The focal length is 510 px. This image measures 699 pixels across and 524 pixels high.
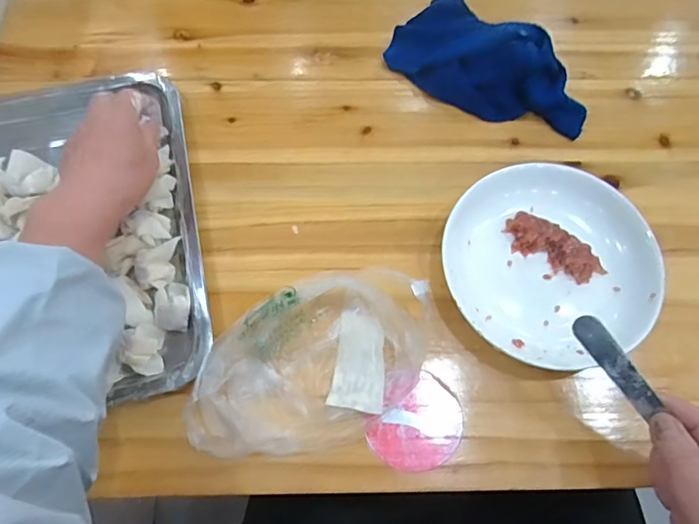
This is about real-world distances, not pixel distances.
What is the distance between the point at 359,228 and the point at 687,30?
0.49m

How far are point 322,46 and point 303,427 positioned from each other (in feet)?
1.25

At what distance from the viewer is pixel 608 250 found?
0.43 m

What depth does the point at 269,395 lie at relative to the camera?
394 mm

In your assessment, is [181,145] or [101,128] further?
[181,145]

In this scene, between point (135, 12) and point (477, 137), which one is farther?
point (135, 12)

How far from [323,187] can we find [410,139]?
100mm

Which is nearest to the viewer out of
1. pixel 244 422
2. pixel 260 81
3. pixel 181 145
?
pixel 244 422

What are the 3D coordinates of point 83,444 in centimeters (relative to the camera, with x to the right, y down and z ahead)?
(-15.0, 10.2, 29.0)

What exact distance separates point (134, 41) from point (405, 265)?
0.37m

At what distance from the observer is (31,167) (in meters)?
0.45

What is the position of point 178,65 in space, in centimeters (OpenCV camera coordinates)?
(-17.2, -19.7, 51.8)

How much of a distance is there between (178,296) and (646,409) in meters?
0.35

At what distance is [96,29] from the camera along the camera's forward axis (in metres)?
0.54

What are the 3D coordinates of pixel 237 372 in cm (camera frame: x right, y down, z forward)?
(-8.5, 8.4, 39.2)

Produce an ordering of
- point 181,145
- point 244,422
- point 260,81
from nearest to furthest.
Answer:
point 244,422
point 181,145
point 260,81

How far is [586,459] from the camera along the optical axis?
0.39m

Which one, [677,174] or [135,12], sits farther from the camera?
[135,12]

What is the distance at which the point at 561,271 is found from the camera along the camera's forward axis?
1.427ft

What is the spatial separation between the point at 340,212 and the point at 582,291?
21.8cm

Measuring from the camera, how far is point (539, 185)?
449 millimetres

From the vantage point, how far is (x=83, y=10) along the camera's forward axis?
0.55m

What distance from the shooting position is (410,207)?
46.7 cm
